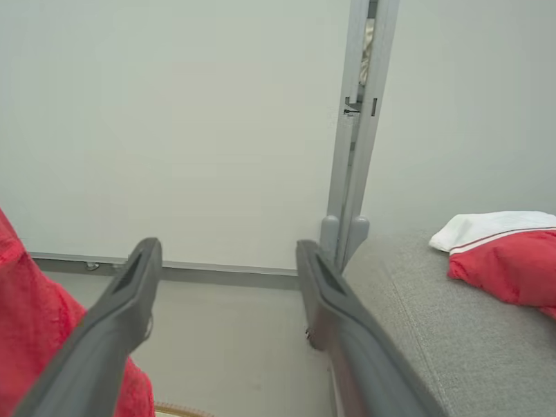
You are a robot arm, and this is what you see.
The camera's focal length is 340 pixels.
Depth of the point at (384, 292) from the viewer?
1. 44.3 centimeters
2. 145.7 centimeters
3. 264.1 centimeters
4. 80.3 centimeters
1
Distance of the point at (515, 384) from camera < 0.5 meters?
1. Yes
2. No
1
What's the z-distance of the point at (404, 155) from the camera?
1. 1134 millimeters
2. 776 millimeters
2
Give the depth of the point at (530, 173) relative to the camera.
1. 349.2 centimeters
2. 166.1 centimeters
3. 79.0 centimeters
3
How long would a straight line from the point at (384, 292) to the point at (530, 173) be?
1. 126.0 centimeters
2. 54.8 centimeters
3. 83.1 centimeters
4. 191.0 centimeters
2
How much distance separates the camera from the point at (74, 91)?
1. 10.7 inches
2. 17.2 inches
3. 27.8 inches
3
